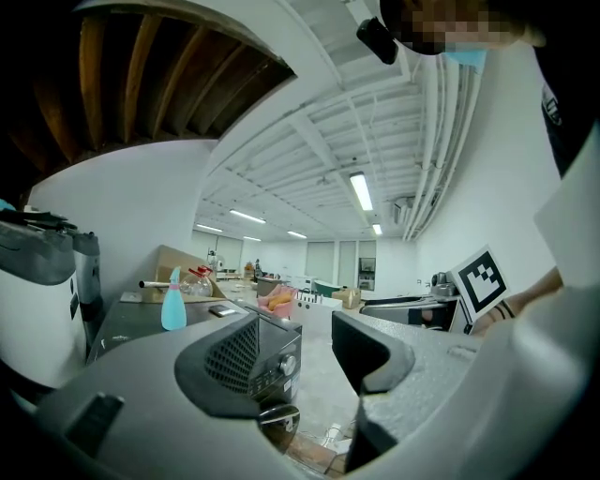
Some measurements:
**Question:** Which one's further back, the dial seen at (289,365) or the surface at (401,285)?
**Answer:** the surface at (401,285)

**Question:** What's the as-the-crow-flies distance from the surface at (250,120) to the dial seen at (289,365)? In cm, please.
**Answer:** 179.9 centimeters

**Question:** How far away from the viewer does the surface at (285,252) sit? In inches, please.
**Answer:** 239.3 inches

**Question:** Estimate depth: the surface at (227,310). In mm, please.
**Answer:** 581 millimeters

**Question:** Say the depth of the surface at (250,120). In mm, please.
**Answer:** 1100 millimeters

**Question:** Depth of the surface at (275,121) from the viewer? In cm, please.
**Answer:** 112.9 centimeters

